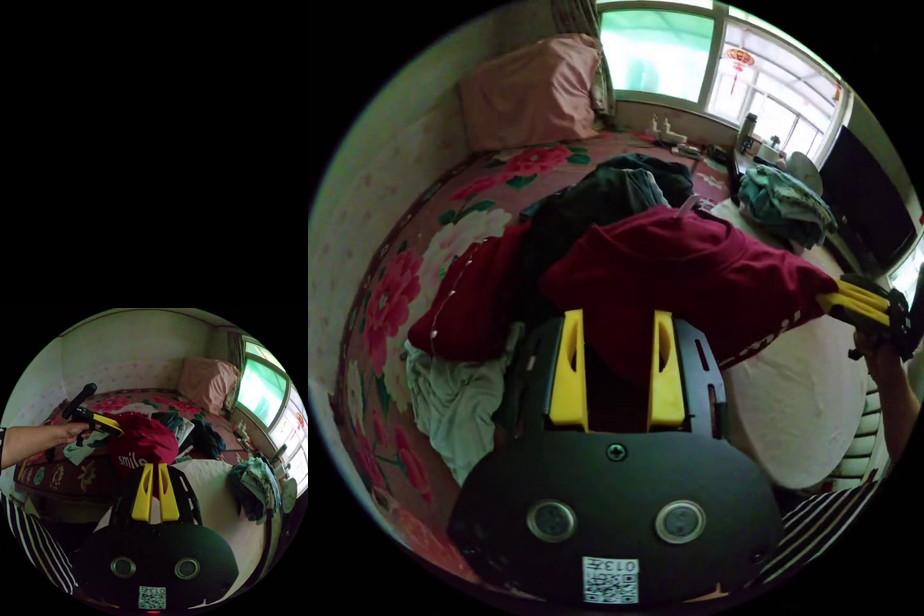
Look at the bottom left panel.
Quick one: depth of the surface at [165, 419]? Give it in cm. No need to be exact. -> About 43 centimetres
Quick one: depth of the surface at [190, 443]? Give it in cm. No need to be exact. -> About 55 centimetres
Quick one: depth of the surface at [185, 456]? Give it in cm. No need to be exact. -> About 53 centimetres
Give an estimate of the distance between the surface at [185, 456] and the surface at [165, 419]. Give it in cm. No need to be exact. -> About 24 centimetres
